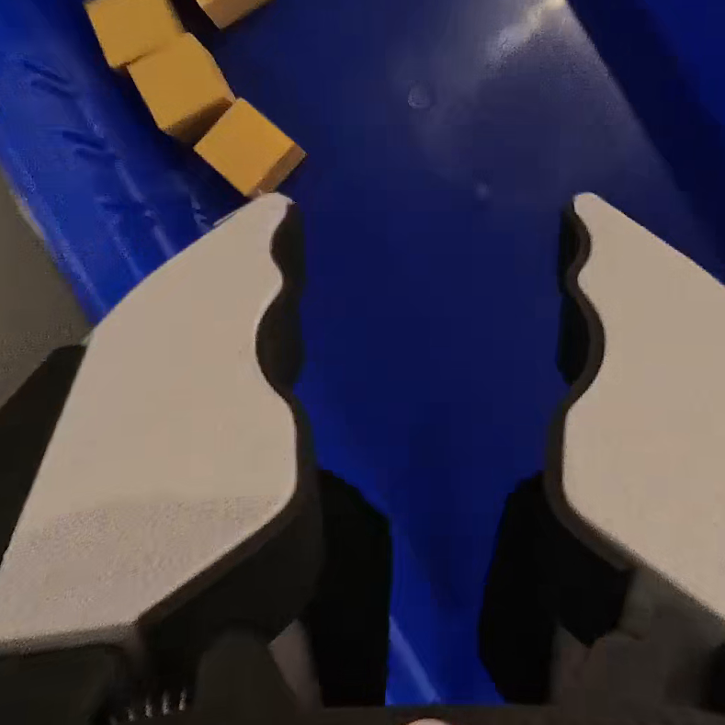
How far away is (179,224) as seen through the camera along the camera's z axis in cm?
25.5

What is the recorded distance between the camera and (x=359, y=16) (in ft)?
0.878

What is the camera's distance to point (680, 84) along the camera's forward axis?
10.10 inches

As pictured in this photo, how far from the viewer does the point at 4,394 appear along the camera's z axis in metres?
0.302

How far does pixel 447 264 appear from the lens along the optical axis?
0.276 meters

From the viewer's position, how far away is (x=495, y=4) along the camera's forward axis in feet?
0.857

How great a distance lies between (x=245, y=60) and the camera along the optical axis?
0.901 feet

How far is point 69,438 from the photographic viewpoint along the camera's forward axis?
84 millimetres
